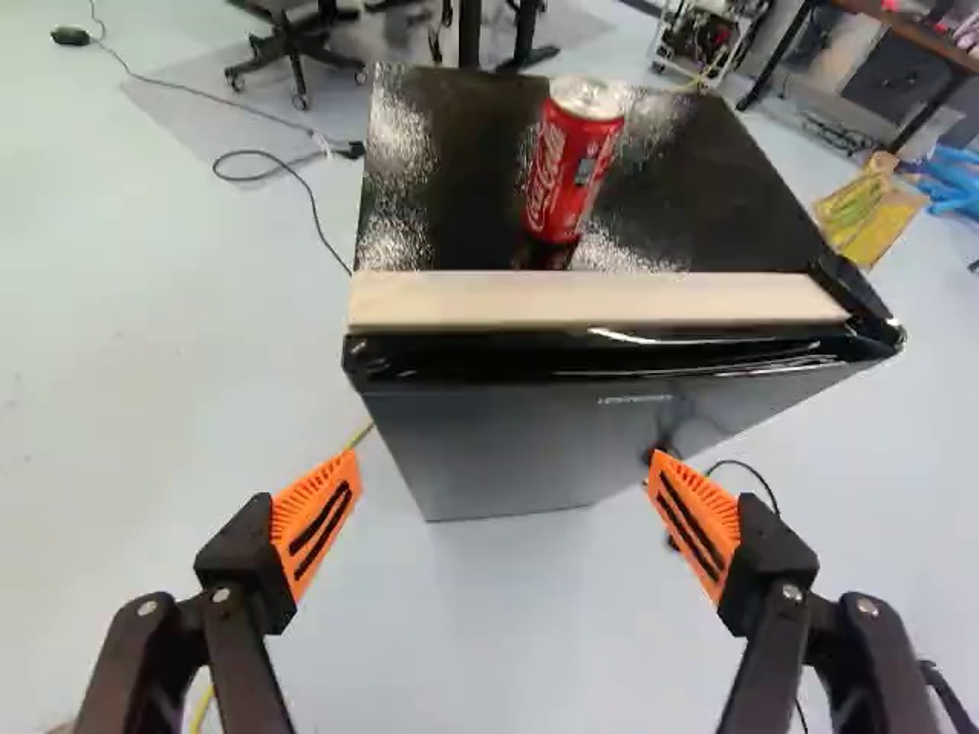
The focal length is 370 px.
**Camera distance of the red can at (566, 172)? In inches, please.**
10.9 in

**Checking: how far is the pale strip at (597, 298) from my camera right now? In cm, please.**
31.5 cm

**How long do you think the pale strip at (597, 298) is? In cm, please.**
43.3 cm

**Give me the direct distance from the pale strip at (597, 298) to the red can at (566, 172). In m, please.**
0.101 m

